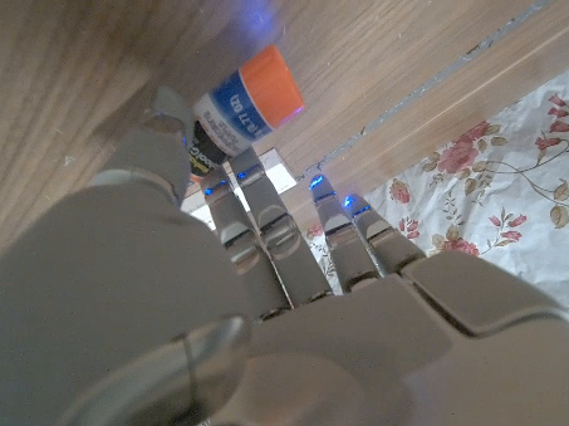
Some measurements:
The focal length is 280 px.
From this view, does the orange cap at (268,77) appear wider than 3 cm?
Nope

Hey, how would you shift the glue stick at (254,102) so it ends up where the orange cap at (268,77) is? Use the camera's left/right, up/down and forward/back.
0.6 cm right, 0.7 cm up, 0.4 cm back

